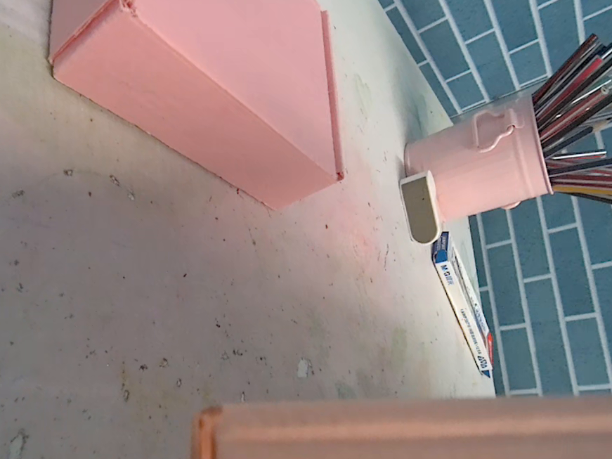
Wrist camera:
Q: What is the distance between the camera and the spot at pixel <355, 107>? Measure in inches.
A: Maybe 18.0in.
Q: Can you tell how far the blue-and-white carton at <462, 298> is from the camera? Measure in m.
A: That's 0.597m.
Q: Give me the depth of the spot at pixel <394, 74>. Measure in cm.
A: 59.9cm from the camera.
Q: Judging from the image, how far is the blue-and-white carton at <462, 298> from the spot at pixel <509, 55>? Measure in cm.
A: 37.0cm
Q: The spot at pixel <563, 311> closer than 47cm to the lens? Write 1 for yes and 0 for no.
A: 0
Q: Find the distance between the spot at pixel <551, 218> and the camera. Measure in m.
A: About 0.824m.
